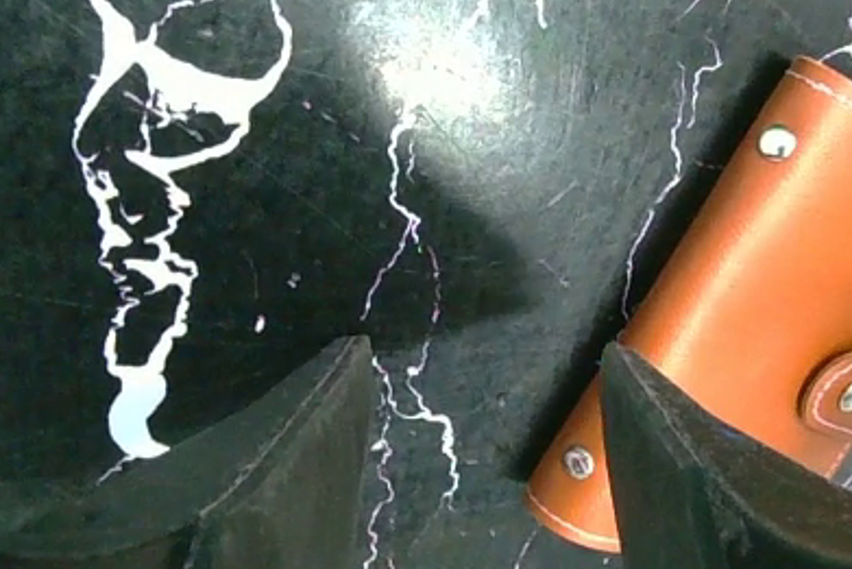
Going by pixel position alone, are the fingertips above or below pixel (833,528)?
above
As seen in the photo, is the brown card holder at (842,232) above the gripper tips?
yes
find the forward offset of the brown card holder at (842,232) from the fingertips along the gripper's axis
about 28 mm
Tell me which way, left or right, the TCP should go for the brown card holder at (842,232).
right
